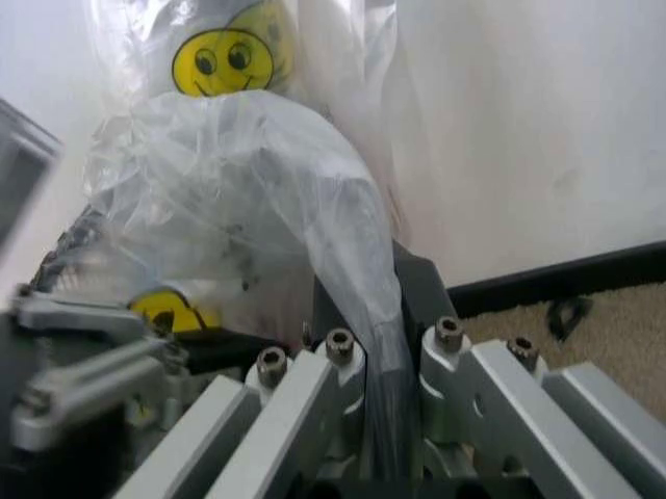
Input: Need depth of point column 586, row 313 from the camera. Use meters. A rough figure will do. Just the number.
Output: 0.48
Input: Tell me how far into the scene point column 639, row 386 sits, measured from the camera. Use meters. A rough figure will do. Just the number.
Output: 0.41
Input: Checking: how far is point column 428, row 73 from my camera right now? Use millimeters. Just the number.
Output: 386
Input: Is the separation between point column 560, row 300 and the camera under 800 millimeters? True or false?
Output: true
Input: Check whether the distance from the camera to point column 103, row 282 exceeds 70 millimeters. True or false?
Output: true
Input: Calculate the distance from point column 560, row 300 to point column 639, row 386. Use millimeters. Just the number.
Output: 121
